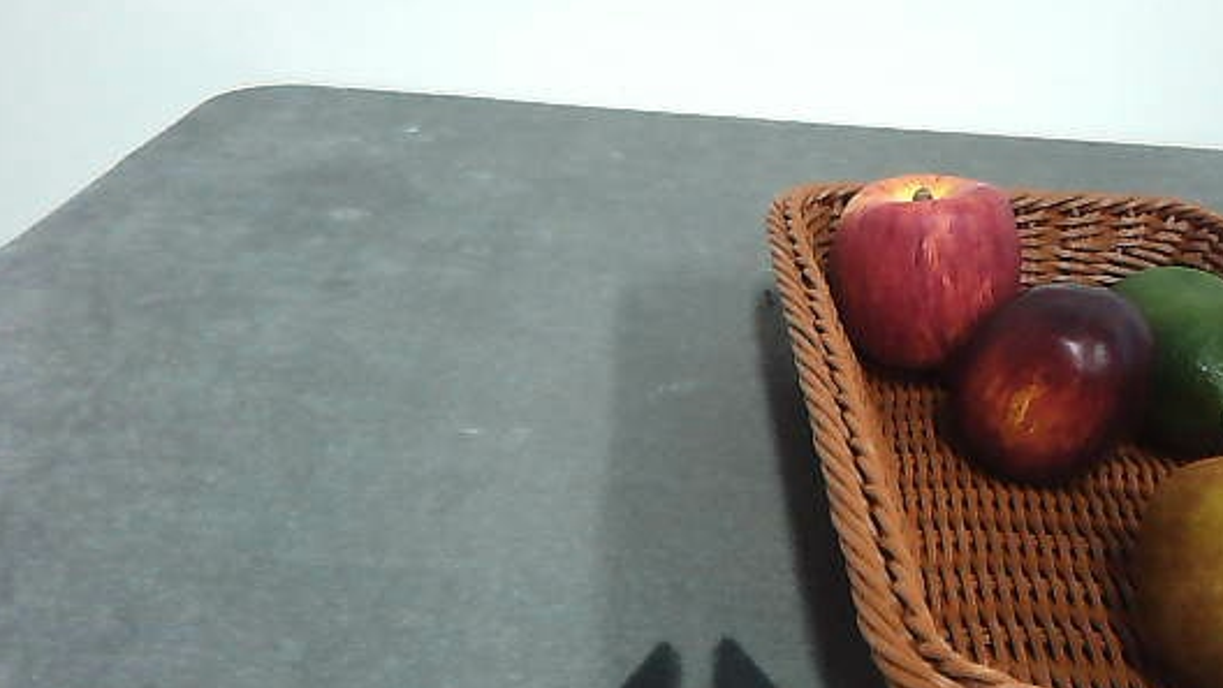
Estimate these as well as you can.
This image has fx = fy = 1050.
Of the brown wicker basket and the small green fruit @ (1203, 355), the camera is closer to the brown wicker basket.
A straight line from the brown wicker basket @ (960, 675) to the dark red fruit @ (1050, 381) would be 14.6 centimetres long.
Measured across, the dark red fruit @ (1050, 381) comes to 6.9 centimetres.
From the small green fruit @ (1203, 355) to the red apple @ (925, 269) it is 9.3 centimetres.
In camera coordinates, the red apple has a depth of 36.5 centimetres.
